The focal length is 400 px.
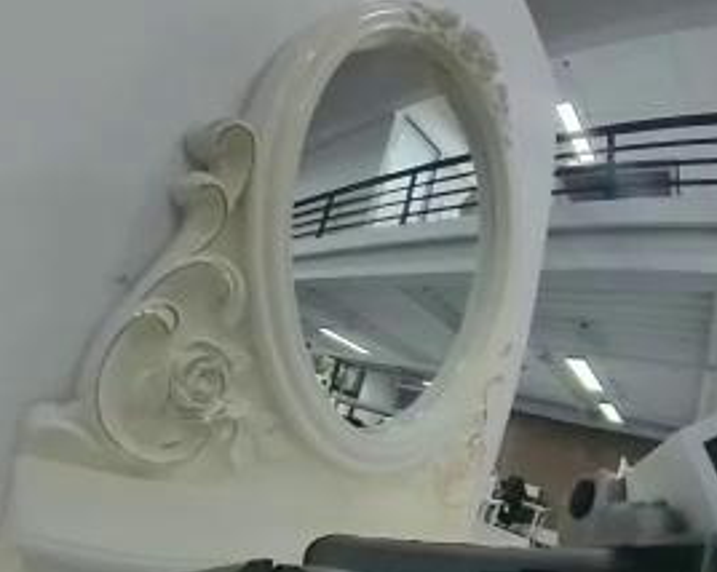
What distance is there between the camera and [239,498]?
1.134ft

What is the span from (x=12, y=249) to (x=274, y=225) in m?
0.23

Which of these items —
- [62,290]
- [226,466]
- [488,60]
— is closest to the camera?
[62,290]

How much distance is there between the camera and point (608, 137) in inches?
140.52

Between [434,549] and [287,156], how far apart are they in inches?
14.00

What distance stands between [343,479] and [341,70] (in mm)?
514

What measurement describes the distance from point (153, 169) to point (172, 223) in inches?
2.07

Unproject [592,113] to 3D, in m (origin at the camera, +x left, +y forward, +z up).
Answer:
(-2.427, 4.034, 1.824)

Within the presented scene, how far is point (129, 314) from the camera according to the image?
0.914 ft

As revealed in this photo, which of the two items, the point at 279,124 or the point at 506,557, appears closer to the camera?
the point at 506,557

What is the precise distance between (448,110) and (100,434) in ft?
2.34

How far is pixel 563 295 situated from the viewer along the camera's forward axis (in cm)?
368.4

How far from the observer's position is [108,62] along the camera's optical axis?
31.1 cm

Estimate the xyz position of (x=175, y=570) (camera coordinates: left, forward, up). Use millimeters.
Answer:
(95, 167, -153)

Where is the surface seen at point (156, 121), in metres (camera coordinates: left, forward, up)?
(0.179, 0.344, 0.161)

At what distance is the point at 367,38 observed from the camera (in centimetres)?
49.5

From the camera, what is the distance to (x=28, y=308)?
9.95 inches

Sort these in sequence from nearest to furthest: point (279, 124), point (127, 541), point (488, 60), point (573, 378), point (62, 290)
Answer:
point (127, 541) < point (62, 290) < point (279, 124) < point (488, 60) < point (573, 378)

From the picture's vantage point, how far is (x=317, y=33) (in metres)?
0.43

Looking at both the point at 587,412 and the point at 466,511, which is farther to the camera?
the point at 587,412

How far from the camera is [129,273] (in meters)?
0.32

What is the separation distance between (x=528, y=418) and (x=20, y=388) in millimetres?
6267
